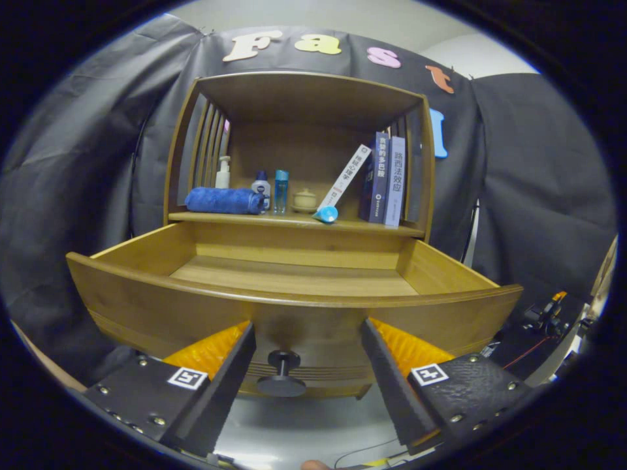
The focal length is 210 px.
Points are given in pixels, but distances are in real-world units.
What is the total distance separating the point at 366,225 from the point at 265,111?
516mm

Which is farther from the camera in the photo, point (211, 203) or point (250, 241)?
point (250, 241)

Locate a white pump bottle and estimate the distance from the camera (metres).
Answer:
(223, 172), 0.588 metres

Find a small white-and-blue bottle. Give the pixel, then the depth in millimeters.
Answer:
(261,186), 634 millimeters

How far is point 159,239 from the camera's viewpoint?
12.15 inches

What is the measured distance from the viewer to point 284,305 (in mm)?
134

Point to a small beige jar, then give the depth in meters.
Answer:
(305, 200), 0.624 meters

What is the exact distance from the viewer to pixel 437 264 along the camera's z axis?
32.6 cm

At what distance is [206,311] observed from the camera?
0.434ft

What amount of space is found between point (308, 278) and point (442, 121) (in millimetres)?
1049

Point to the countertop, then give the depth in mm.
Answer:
[292, 222], 385 mm

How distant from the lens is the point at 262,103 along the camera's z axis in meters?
0.495

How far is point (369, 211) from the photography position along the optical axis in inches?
20.58

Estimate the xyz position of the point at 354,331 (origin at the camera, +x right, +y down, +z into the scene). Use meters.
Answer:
(0.031, 0.082, 0.142)

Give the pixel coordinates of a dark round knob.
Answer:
(283, 373)

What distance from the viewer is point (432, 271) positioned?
33.8 centimetres

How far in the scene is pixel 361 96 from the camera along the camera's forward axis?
428 millimetres

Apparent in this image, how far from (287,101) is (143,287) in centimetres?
60.3

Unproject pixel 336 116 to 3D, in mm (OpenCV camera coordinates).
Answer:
(73, -437, 584)

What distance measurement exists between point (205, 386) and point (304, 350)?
0.099 m

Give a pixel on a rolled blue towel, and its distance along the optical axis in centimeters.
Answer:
(223,200), 41.6 centimeters

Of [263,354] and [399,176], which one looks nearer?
[263,354]

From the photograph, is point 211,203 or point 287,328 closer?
point 287,328
